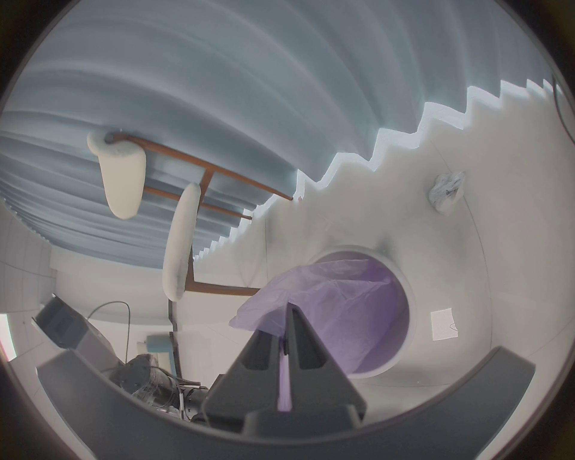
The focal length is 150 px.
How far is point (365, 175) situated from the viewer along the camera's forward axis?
48.5 centimetres

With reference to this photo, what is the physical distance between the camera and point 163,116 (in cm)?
30.5

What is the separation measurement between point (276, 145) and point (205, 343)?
1581mm

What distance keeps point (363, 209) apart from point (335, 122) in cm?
28.1

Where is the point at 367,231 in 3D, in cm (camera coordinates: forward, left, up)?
(45.2, -25.4, -0.1)

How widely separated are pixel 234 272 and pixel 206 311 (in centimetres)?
58.2

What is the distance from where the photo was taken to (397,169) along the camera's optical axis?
0.405 metres

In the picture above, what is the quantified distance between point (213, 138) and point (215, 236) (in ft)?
2.841

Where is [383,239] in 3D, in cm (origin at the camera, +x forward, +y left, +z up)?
(41.1, -28.7, -2.5)

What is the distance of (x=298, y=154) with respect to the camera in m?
0.486

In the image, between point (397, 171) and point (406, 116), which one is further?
point (397, 171)

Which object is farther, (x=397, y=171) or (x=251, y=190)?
(x=251, y=190)

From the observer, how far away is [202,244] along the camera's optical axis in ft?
4.101

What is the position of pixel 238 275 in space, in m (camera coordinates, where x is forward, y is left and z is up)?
(0.923, 0.297, -0.278)

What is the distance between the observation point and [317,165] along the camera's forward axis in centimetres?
54.7

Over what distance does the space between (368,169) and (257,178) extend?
0.406 metres

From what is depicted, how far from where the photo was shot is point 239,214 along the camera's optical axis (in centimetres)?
88.8

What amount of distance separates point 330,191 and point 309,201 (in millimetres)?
104

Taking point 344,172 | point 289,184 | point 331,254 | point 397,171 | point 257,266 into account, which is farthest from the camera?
point 257,266

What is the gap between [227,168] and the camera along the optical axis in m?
0.486

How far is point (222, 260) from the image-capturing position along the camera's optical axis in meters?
1.127

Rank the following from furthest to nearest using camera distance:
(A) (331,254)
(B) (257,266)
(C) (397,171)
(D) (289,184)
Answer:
(B) (257,266), (D) (289,184), (C) (397,171), (A) (331,254)

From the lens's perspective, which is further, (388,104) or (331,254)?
(388,104)
